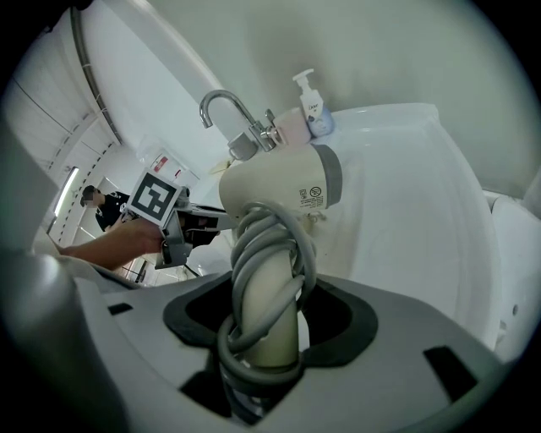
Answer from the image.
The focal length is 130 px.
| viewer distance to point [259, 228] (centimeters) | 8.1 |
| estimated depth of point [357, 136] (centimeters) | 26.2 |
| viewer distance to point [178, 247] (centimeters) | 18.4 |
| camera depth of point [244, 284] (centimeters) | 7.1 |
